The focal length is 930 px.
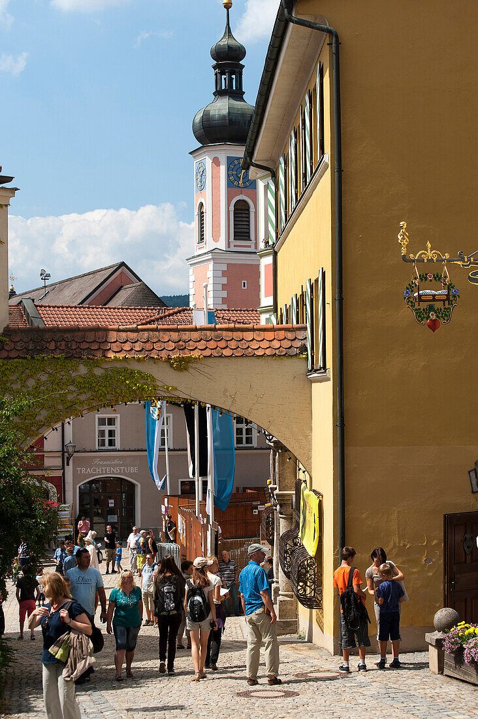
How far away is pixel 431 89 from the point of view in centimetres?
1315

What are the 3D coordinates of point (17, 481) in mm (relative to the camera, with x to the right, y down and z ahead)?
(-2730, 1500, 11500)

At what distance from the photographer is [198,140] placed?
54375 millimetres

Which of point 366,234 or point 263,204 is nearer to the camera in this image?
point 366,234

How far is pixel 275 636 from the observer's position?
424 inches

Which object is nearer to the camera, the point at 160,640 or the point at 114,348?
the point at 160,640

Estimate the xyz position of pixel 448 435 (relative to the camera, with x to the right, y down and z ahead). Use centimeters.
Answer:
(296, 107, 1317)

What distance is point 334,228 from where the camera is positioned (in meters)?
13.0

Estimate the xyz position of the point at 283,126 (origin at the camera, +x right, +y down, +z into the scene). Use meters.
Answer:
(0.90, -4.68, 18.78)

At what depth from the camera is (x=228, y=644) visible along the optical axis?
14695 millimetres

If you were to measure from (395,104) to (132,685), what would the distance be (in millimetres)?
8405

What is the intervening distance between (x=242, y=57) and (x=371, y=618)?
4882 cm

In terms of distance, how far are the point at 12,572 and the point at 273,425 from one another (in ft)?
15.8

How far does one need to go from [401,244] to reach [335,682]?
5937 mm

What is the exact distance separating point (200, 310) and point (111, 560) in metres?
8.56

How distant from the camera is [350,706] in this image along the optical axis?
9.36 meters

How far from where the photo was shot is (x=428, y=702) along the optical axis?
373 inches

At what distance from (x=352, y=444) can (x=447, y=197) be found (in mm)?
3731

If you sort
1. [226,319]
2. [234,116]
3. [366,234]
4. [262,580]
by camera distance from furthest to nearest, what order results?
[234,116] → [226,319] → [366,234] → [262,580]

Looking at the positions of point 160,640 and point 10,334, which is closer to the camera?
point 160,640

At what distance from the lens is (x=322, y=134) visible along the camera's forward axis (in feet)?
44.9

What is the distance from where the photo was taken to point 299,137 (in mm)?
16828

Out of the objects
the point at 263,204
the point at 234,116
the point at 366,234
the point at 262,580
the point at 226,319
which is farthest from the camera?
the point at 234,116
